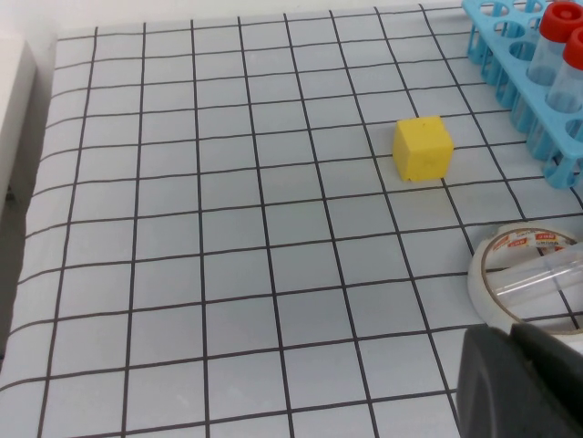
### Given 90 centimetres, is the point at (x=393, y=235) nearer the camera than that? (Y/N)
Y.

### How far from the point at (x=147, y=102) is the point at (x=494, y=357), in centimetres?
About 50.5 centimetres.

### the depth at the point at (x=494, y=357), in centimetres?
That's 9.6 centimetres.

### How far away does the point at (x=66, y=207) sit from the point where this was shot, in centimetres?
Roughly 45.9 centimetres.

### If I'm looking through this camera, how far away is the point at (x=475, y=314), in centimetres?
Close to 39.1 centimetres.

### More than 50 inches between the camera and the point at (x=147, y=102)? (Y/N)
N.

